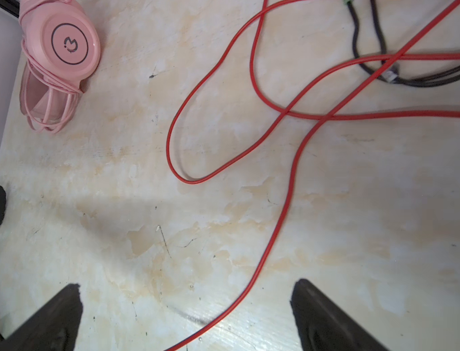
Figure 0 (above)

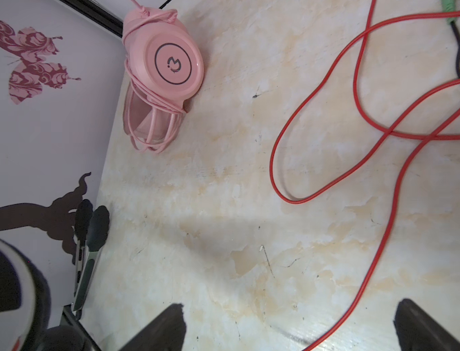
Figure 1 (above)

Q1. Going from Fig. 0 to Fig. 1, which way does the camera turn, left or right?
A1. Left.

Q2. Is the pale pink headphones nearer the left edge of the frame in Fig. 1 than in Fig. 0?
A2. No.

